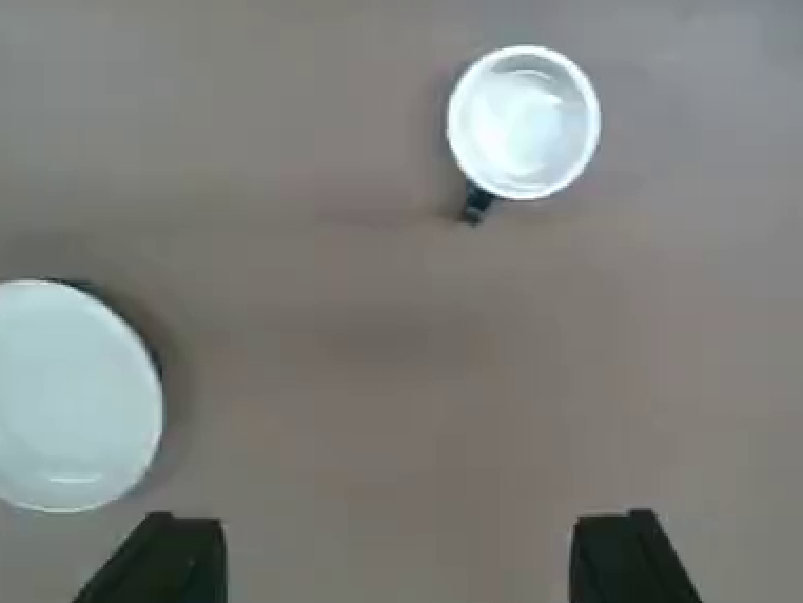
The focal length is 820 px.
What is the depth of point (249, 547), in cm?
68.8
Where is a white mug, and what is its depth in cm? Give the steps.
Location: (525, 123)
Endpoints: (447, 145), (598, 107)
Apparent size = sqrt((598 - 447)^2 + (145 - 107)^2) = 156 px
True size ≈ 10.1 cm
Depth = focal length * true size / apparent size = 820 * 10.1 / 156 = 53.1 cm
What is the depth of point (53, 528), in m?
0.706
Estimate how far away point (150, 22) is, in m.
0.610
